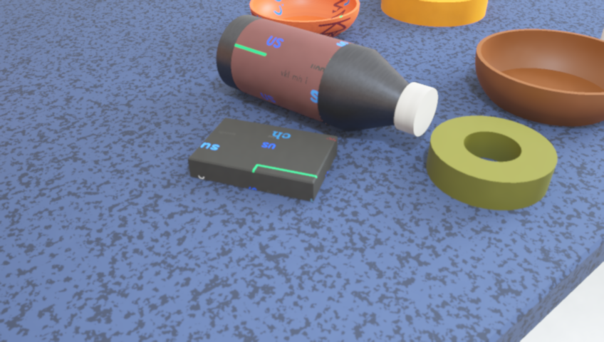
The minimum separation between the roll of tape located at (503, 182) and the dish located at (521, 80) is 3.0 cm.
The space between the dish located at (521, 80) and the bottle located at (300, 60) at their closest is 6.0 cm.
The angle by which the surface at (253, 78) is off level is 89 degrees.
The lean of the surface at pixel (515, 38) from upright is 6 degrees.
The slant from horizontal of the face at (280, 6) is 54 degrees.
